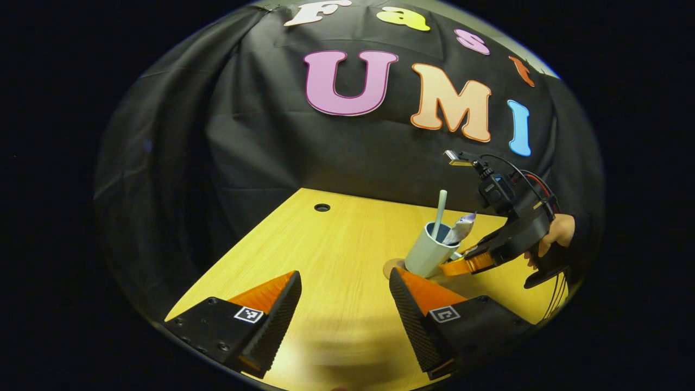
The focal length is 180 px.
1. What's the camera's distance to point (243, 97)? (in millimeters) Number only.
436
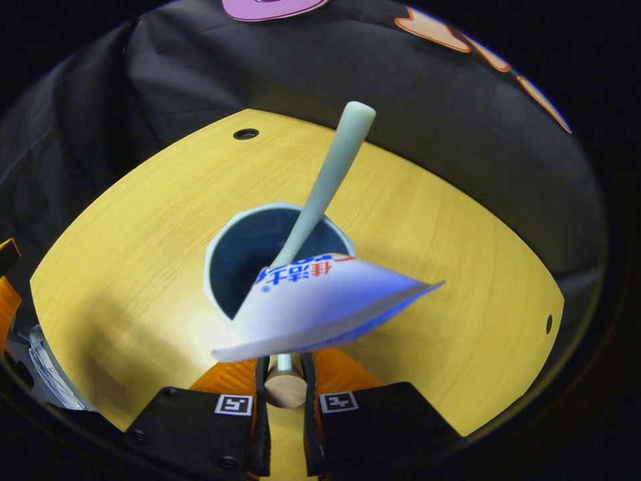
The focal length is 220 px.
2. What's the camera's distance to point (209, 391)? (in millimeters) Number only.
56
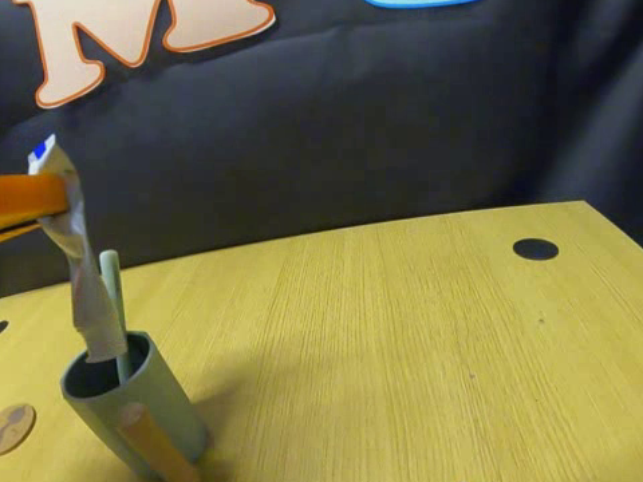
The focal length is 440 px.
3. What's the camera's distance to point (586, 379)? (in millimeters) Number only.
258
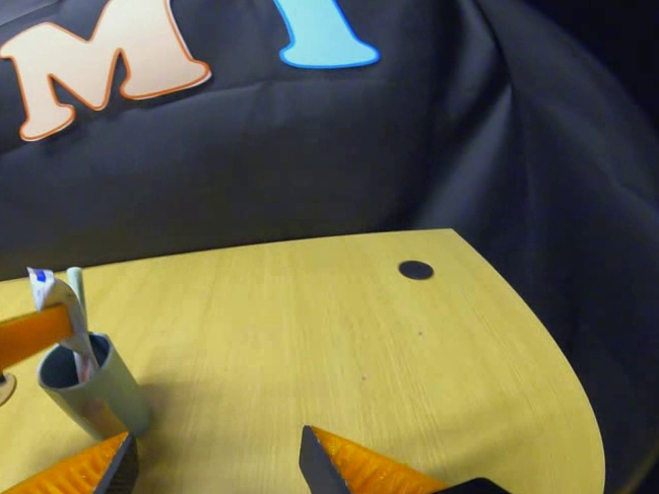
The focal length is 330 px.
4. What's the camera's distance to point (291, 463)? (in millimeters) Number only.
206
